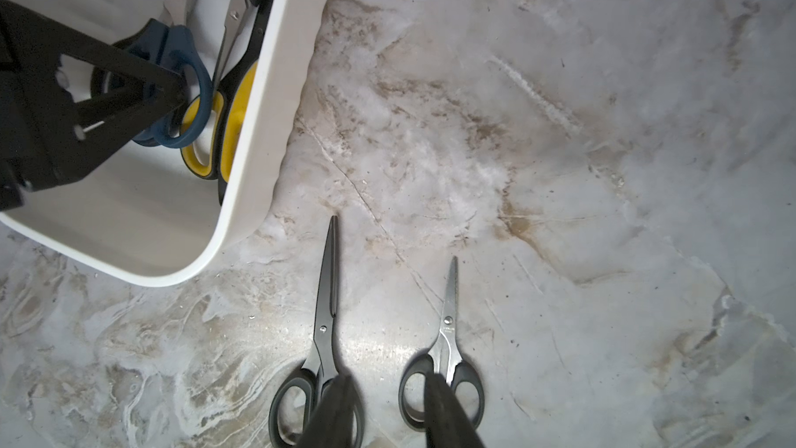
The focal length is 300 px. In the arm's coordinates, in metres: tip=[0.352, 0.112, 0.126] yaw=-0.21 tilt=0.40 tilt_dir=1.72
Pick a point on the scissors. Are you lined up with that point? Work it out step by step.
Scissors: at (441, 359)
Where the gripper would land: (415, 284)
Offset right in the image ≈ 0.018 m
Offset up in the image ≈ -0.048 m
Image right, in the arm's axes = (cos(yaw), sin(yaw)) = (cos(-0.21), sin(-0.21)) = (0.978, -0.208)
Image up, in the arm's axes = (-sin(yaw), cos(yaw)) = (0.208, 0.978)
Move = offset right × image right + offset up × image up = 0.018 × (0.978, -0.208) + (-0.048) × (0.208, 0.978) = (0.008, -0.051) m
Goal = tip + move = (0.352, 0.112) + (0.008, -0.051) = (0.360, 0.061) m
Distance to move = √(0.008² + (-0.051)²) = 0.052 m
Lined up (within 0.02 m)? 0.052 ≥ 0.02, so no
